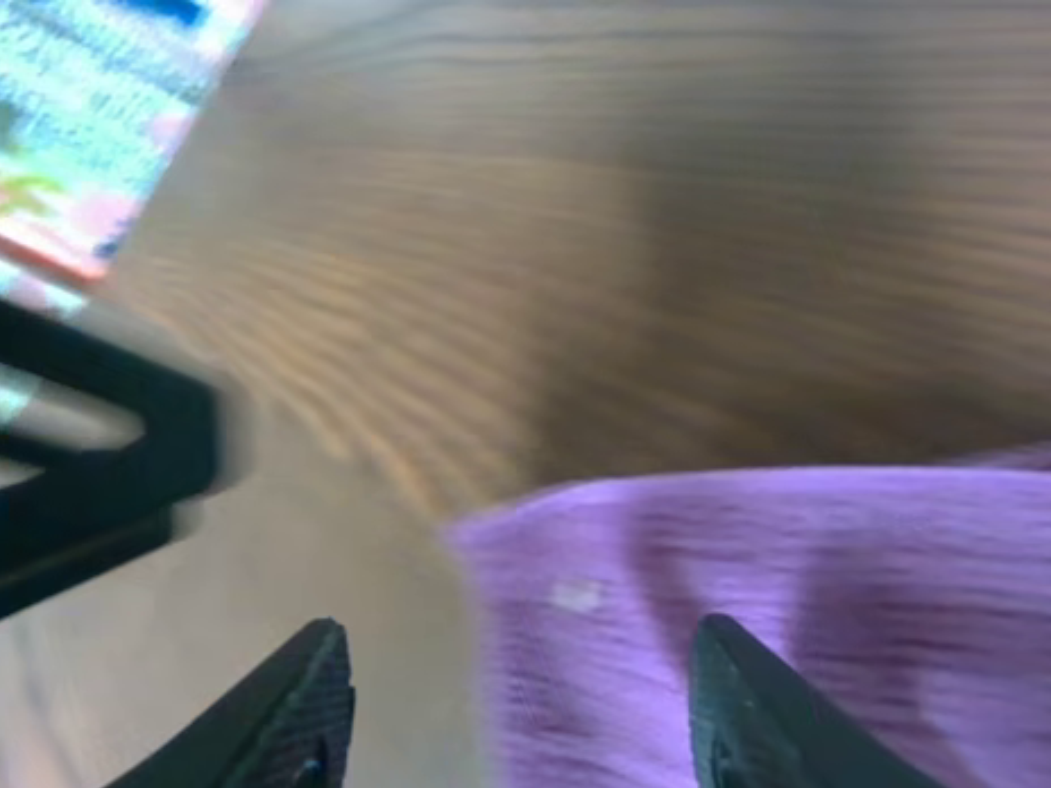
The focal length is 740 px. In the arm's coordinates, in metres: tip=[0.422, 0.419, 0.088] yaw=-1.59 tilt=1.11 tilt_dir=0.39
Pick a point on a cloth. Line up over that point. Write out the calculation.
Cloth: pixel (997, 596)
Where the gripper would land: (776, 740)
Gap right in the picture ≈ 0.051 m
Gap up in the picture ≈ 0.018 m
Picture right, in the arm's axes = (cos(yaw), sin(yaw)) = (cos(-1.59), sin(-1.59)) = (-0.019, -1.000)
Picture up, in the arm's axes = (-sin(yaw), cos(yaw)) = (1.000, -0.019)
Move = gap right · picture right + gap up · picture up = 0.051 · (-0.019, -1.000) + 0.018 · (1.000, -0.019) = (0.017, -0.051) m
Target = tip + move = (0.422, 0.419) + (0.017, -0.051) = (0.439, 0.368) m
Distance to move = √(0.017² + (-0.051)²) = 0.054 m
Lined up before moving (within 0.02 m)? 0.054 ≥ 0.02, so no
